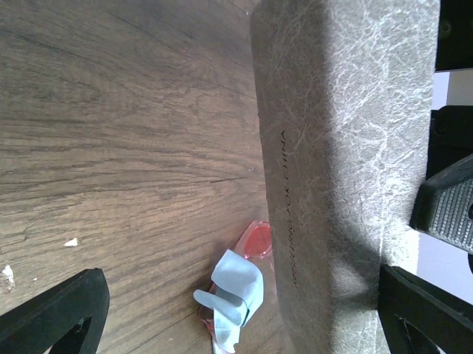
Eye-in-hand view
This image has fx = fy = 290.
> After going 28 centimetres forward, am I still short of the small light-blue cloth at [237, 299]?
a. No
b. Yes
a
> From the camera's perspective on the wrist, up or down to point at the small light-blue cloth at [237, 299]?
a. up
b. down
b
